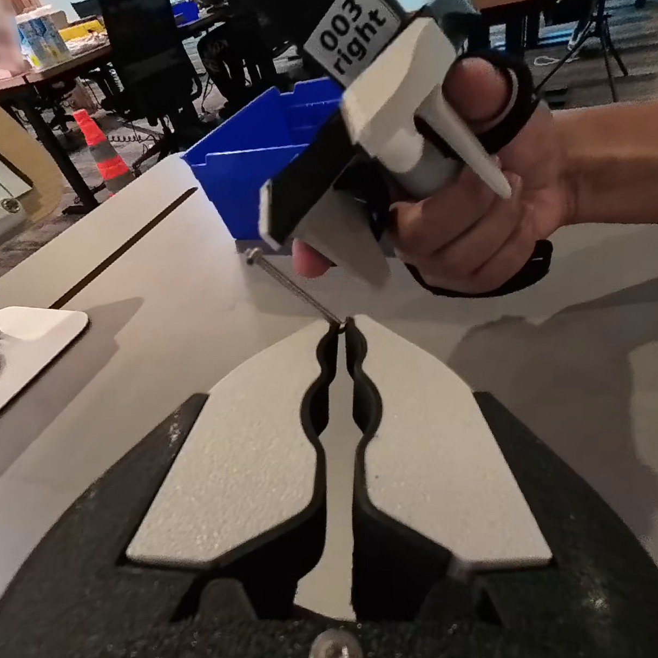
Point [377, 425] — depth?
Depth: 0.09 meters.

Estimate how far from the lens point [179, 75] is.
2.91 meters or so.

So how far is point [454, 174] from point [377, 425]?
Looks like 0.16 meters.

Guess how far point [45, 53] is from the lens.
It's about 2.36 meters away.

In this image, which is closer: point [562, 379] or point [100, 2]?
Pretty sure it's point [562, 379].

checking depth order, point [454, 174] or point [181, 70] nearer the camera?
Point [454, 174] is nearer the lens.

